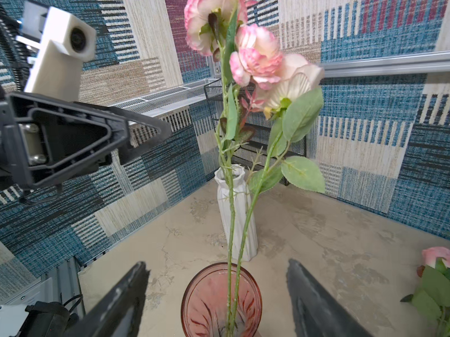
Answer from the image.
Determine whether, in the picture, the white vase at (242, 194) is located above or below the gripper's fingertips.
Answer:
above
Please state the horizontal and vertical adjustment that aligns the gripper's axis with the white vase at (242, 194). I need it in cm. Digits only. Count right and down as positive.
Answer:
(+5.8, +15.2)
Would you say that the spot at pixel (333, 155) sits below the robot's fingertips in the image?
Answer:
no
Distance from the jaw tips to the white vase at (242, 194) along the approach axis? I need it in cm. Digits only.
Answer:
28.3
